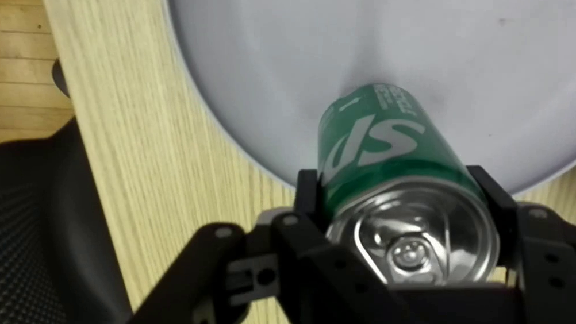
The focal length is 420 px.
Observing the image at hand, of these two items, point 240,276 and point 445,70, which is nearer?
point 240,276

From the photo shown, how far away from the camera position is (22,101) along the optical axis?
103.4 cm

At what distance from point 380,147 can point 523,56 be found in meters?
0.133

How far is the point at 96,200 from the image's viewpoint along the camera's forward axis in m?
0.607

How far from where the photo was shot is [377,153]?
14.4cm

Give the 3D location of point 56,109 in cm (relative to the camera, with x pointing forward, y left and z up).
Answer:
(103.8, 55.3, 12.7)

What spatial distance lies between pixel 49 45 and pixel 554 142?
3.408ft

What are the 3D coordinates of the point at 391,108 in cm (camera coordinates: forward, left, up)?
(17.5, -4.4, 2.3)

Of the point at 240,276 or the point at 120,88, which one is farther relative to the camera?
the point at 120,88

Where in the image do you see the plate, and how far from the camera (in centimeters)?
(458, 30), 21.7 centimeters

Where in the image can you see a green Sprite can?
(383, 140)

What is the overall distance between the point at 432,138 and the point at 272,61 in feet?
0.354

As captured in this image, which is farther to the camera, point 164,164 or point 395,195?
point 164,164

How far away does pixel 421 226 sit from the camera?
0.136 m

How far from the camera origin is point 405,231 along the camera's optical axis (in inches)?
5.39

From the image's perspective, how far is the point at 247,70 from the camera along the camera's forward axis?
229mm

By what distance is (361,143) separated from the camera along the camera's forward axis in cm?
15.4

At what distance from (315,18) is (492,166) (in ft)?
0.453

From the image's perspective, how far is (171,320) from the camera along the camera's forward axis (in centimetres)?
8.7
